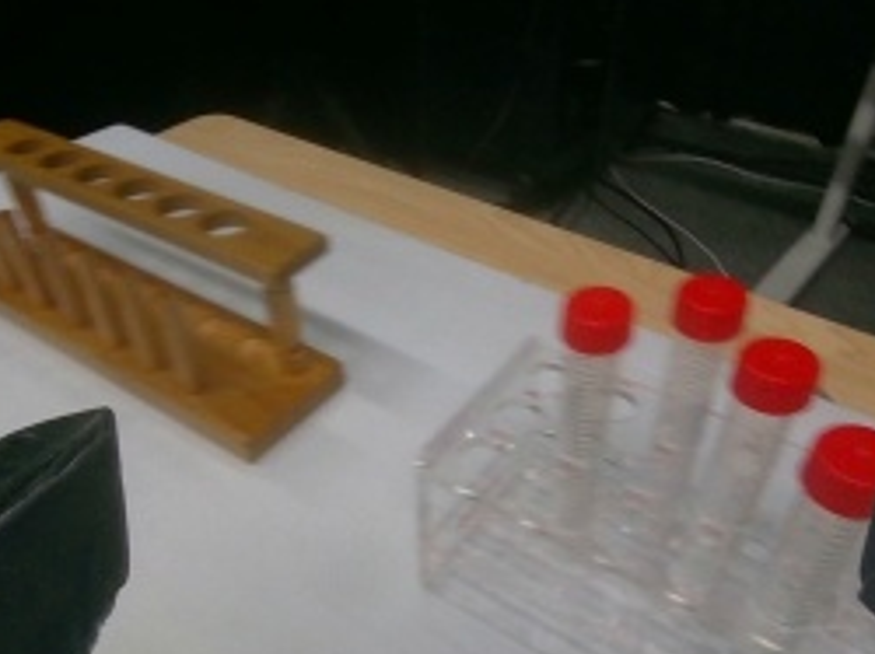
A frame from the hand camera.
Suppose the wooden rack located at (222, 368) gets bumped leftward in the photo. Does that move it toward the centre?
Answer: No.
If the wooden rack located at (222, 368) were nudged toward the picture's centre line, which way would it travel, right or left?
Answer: Right.
